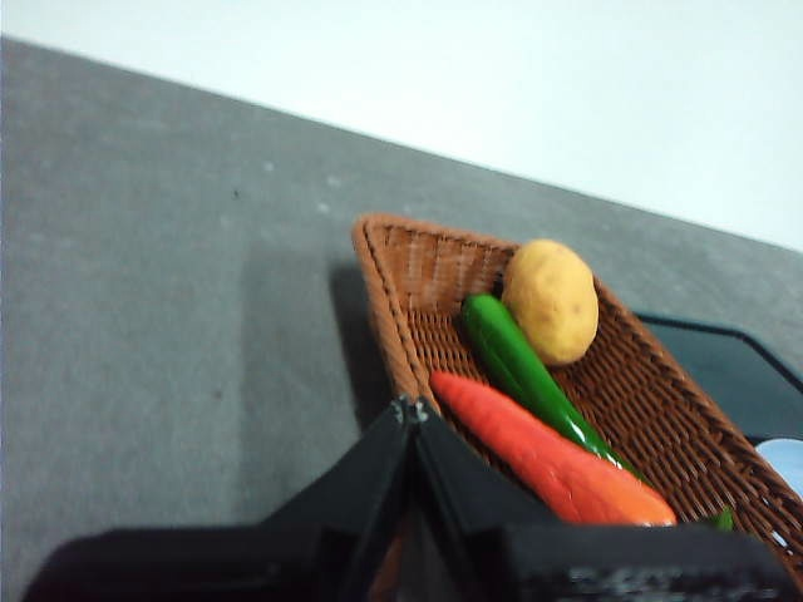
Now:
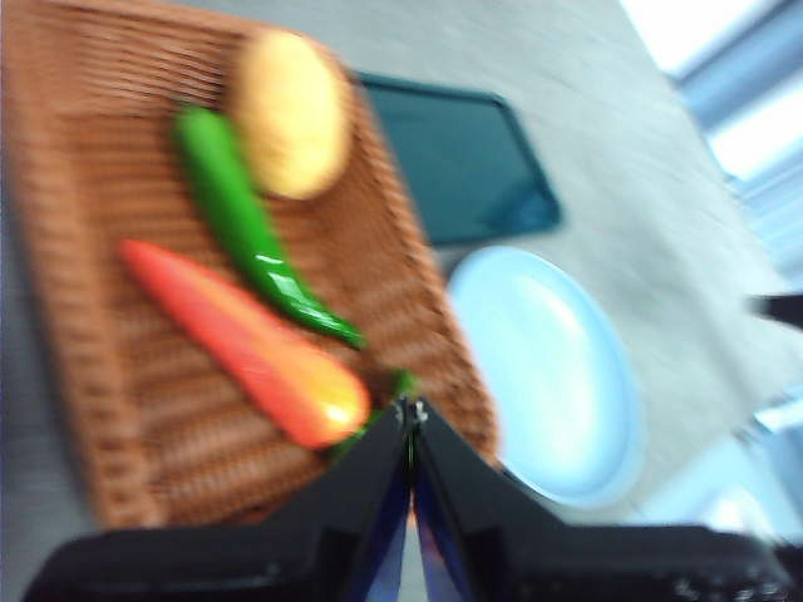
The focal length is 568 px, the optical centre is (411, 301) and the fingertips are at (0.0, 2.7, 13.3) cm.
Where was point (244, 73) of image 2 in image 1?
[518, 266]
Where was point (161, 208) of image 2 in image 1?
[459, 364]
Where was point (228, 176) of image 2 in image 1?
[511, 334]
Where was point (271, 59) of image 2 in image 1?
[539, 252]
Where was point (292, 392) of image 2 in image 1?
[599, 494]
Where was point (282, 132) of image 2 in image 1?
[553, 298]
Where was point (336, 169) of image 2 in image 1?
[595, 338]
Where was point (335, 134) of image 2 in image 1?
[593, 306]
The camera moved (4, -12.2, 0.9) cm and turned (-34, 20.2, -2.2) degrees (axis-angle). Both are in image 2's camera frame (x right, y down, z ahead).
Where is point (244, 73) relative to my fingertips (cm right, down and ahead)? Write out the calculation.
Same point in image 1: (518, 266)
Lens distortion: small
With the camera's turn undone = (518, 266) rotated by (34, -20.2, 2.2) degrees = (320, -137)
Shift in y = -137 - 73 = -210 px
Pixels from centre = -137 - 301 = -438 px
Depth = (focal length * move down - pixels from centre * move ahead) / shift = (568 * (-12.2) - (-438) * 0.9) / (-210) = (-6929.6 - (-394.2)) / (-210) = -6535.4 / (-210) = 31.1 cm
Right of the camera = (x - centre x) * depth / focal length = (244 - 411) * 31.1 / 568 = -9.1 cm
Down from the camera = (y - centre y) * depth / focal length = (73 - 301) * 31.1 / 568 = -12.5 cm
From the fingertips = (right, down, depth) - fingertips = (-9.1, -12.5, 31.1) - (0.0, 2.7, 13.3) = (-9.1, -15.2, 17.8) cm
Would the fingertips close on that exact spot? no
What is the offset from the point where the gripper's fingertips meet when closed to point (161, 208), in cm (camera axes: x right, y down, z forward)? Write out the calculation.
Same point in image 1: (459, 364)
Lens distortion: small
With the camera's turn undone = (459, 364) rotated by (34, -20.2, 2.2) degrees = (246, -8)
Shift in y = -8 - 208 = -216 px
Pixels from centre = -8 - 301 = -309 px
Depth = (focal length * move down - pixels from centre * move ahead) / shift = (568 * (-12.2) - (-309) * 0.9) / (-216) = (-6929.6 - (-278.1)) / (-216) = -6651.5 / (-216) = 30.8 cm
Right of the camera ≈ -13.4 cm
Down from the camera ≈ -5.0 cm
From the fingertips = (right, down, depth) - fingertips = (-13.4, -5.0, 30.8) - (0.0, 2.7, 13.3) = (-13.4, -7.7, 17.5) cm
Would the fingertips close on that exact spot? no
